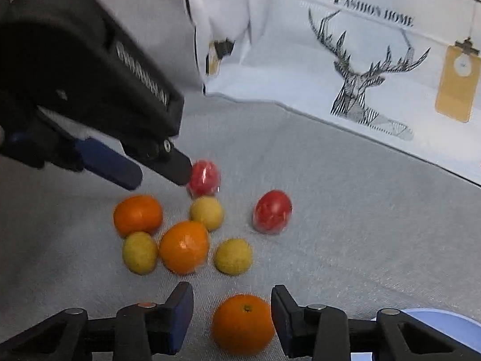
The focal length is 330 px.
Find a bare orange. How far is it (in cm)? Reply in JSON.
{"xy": [138, 213], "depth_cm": 23.5}
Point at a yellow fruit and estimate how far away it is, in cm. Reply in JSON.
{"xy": [234, 255], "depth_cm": 23.1}
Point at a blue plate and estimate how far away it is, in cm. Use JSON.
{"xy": [459, 327], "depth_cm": 18.4}
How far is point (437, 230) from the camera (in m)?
0.28
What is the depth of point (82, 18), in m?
0.07
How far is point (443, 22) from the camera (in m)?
0.36
